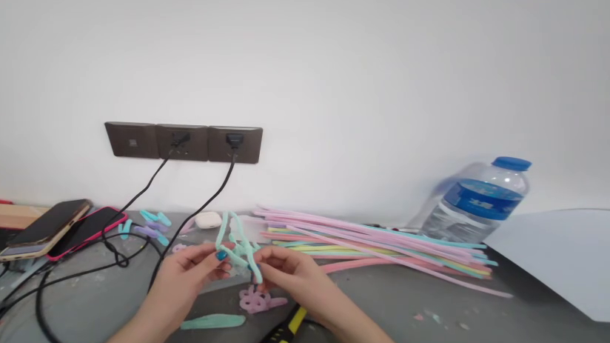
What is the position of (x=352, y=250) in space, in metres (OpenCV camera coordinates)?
(0.065, 0.164, 0.431)

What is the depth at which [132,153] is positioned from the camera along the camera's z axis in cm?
32.1

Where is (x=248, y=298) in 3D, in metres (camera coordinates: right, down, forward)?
(-0.077, 0.229, 0.326)

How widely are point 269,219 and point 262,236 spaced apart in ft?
0.16

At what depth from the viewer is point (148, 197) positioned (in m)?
0.41

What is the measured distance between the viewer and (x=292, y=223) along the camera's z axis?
0.44 m

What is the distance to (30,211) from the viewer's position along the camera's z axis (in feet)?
1.15

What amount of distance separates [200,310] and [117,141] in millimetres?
352

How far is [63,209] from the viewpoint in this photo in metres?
0.34

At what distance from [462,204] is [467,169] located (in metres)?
0.07

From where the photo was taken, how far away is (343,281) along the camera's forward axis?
0.40 meters

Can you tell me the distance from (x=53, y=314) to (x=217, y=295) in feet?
0.72

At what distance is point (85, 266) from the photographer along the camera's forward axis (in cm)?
29.0

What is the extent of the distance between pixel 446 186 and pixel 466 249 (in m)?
0.12

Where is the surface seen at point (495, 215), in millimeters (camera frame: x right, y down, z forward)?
(249, 78, 456)

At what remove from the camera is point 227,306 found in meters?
0.32

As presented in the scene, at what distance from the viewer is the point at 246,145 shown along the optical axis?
35.8 cm
